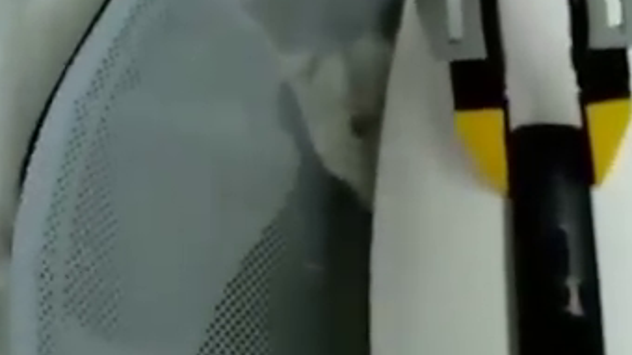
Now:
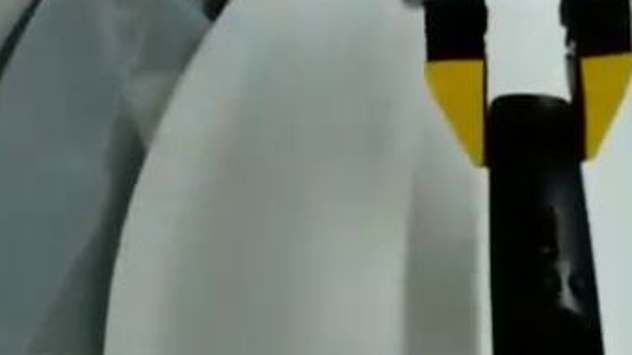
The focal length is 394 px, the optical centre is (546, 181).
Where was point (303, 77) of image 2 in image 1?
hidden
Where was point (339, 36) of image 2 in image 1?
out of view
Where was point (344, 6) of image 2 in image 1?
out of view
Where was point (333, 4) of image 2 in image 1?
out of view
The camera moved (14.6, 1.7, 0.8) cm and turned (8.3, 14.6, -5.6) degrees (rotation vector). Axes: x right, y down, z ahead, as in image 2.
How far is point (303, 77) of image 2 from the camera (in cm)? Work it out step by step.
In image 1: hidden, so can't triangulate
Estimated depth ≈ 24.7 cm
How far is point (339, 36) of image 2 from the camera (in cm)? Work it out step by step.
In image 1: out of view, so can't triangulate
Estimated depth ≈ 27.4 cm
